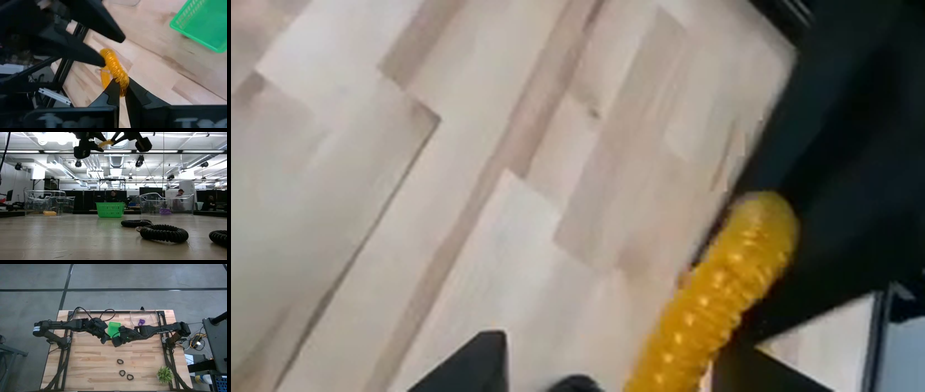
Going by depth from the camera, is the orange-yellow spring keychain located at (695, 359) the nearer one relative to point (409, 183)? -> yep
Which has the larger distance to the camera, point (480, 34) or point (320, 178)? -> point (480, 34)
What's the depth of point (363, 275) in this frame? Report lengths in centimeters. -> 33.5 cm
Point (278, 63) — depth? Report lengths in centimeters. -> 34.5 cm
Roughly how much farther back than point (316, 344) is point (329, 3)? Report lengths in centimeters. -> 6.0 cm
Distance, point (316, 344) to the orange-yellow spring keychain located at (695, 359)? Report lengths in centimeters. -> 23.7 cm
